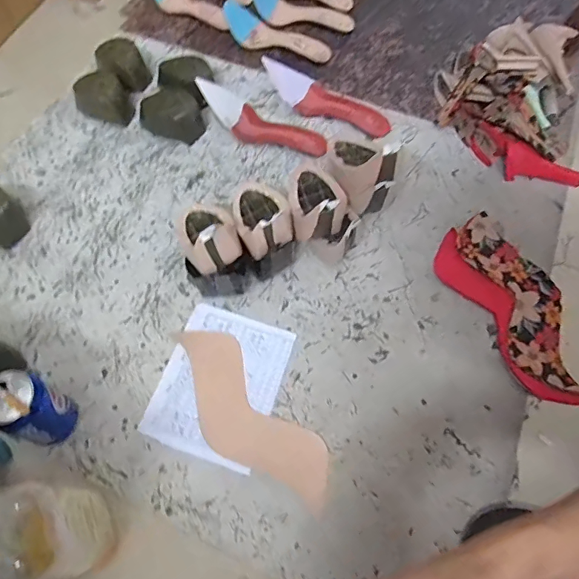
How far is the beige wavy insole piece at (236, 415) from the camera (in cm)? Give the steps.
Edge pixels: (177, 337), (323, 507)
True size ≈ 28.1 cm
Size in pixels = √((323 − 177)² + (507 − 337)²) = 224 px
Focal length ≈ 450 px
Distance = focal length × true size ÷ size in pixels = 450 × 28.1 ÷ 224 = 56.5 cm
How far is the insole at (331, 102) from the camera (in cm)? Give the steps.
Edge pixels: (262, 63), (391, 127)
True size ≈ 25.3 cm
Size in pixels = √((391 − 262)² + (127 − 63)²) = 144 px
Distance = focal length × true size ÷ size in pixels = 450 × 25.3 ÷ 144 = 79.1 cm
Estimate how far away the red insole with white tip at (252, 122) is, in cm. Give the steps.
Edge pixels: (197, 86), (327, 149)
True size ≈ 24.6 cm
Size in pixels = √((327 − 197)² + (149 − 86)²) = 144 px
Distance = focal length × true size ÷ size in pixels = 450 × 24.6 ÷ 144 = 76.9 cm
